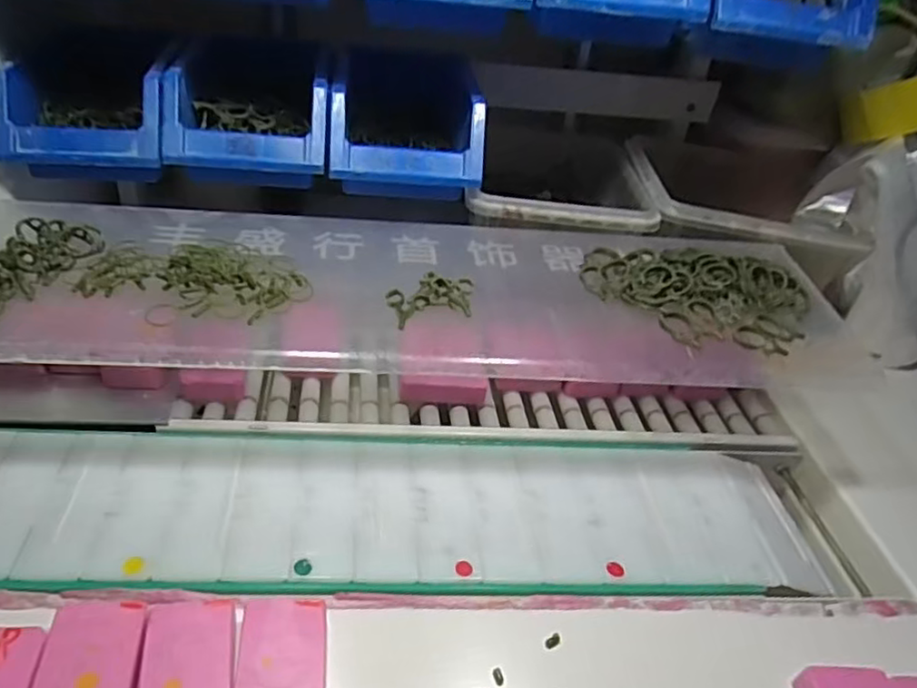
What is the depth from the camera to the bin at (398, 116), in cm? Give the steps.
Opposite edges: (329, 125), (485, 125)
Physical span across the line of sight: about 13.6 cm
Span in the image = 485 - 329 = 156 px
Focal length: about 640 px
Distance from the camera = focal length * physical span / span in the image = 640 * 13.6 / 156 = 55.8 cm
